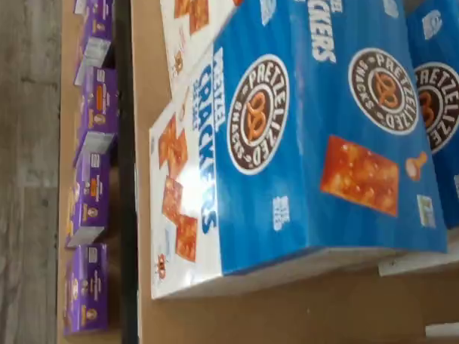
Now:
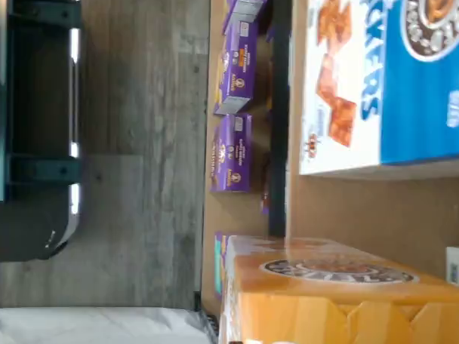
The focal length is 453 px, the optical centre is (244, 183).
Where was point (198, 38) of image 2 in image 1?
[47, 171]
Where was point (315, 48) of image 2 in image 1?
[158, 171]
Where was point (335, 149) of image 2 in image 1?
[183, 266]
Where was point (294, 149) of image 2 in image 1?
[144, 274]
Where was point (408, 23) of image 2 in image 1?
[233, 143]
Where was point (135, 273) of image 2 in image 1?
out of view
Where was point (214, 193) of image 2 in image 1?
[68, 336]
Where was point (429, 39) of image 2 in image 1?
[251, 155]
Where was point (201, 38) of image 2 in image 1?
[50, 171]
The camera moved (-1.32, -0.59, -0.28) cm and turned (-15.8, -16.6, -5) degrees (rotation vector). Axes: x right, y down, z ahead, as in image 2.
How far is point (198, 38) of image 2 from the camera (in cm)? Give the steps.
Match in image 1: (47, 171)
Lens distortion: small
Without the rotation = (47, 171) rotated by (15.8, 16.6, 5) degrees = (191, 36)
Shift in x = 191 - 198 = -7 px, too small to triangulate
Depth ≈ 108.1 cm
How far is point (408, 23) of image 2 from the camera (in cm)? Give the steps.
Match in image 1: (233, 143)
Lens distortion: small
Without the rotation = (233, 143) rotated by (15.8, 16.6, 5) degrees = (382, 11)
Shift in x = 382 - 408 = -26 px
Pixels from centre = 382 - 244 = 138 px
Depth = (focal length · move right - pixels from centre · move ahead) / shift = (453 · (-1.32) - 138 · (-0.28)) / (-26) = (-597.96 - (-38.64)) / (-26) = -559.32 / (-26) = 21.5 cm
